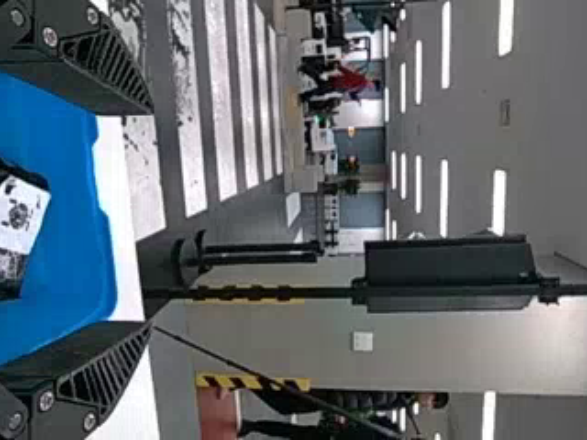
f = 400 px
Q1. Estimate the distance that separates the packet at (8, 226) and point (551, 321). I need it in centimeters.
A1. ~278.3 centimeters

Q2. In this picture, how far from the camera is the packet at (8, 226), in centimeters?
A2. ~36.3 centimeters

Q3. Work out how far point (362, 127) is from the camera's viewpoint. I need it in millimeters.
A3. ~10598 millimeters

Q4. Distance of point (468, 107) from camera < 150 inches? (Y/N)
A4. N

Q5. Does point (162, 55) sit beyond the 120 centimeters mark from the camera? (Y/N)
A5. Y

